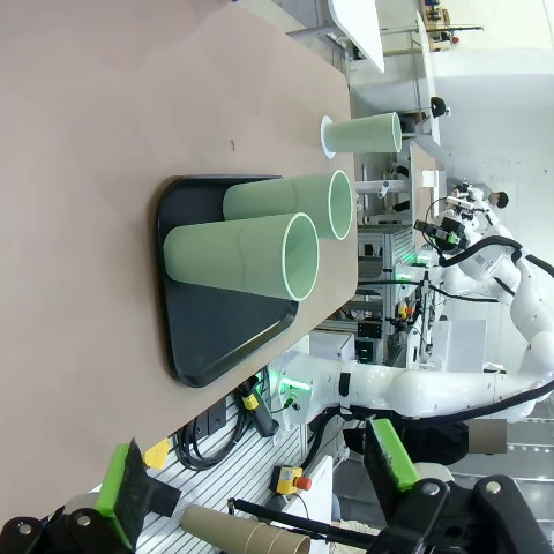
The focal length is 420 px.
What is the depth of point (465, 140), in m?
4.524
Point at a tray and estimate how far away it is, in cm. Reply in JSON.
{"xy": [215, 326], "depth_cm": 55.2}
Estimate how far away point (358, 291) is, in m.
2.665
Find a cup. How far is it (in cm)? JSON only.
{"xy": [323, 196], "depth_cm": 47.0}
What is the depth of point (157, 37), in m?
0.417
